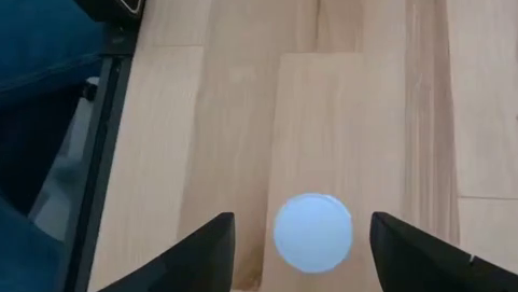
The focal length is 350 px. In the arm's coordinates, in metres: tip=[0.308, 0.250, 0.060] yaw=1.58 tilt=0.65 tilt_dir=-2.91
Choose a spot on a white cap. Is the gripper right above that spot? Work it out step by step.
White cap: pixel (313, 226)
Going straight down, the gripper lands at: (303, 226)
Error right in the picture ≈ 0.003 m
Error up in the picture ≈ 0.000 m
Picture right, in the arm's axes = (cos(yaw), sin(yaw)) = (cos(1.58), sin(1.58)) = (-0.009, 1.000)
Picture up, in the arm's axes = (-sin(yaw), cos(yaw)) = (-1.000, -0.009)
Move = error right × picture right + error up × picture up = 0.003 × (-0.009, 1.000) + 0.000 × (-1.000, -0.009) = (0.000, 0.003) m
Target = tip + move = (0.308, 0.250) + (0.000, 0.003) = (0.308, 0.253) m
Distance to move = √(0.000² + 0.003²) = 0.003 m
Lined up (within 0.02 m)? 0.003 < 0.02, so yes
